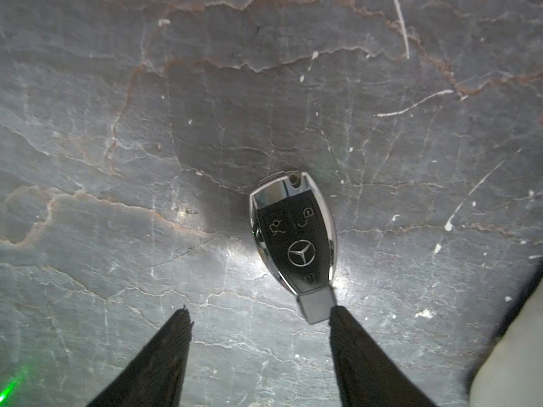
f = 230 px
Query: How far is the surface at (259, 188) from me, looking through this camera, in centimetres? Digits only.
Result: 10.7
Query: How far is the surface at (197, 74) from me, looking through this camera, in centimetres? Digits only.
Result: 9.4
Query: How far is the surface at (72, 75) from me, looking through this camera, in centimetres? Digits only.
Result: 9.2
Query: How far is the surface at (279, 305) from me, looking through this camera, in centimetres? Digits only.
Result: 13.1
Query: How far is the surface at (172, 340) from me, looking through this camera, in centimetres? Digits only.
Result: 8.6
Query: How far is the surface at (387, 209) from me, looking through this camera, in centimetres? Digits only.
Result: 11.7
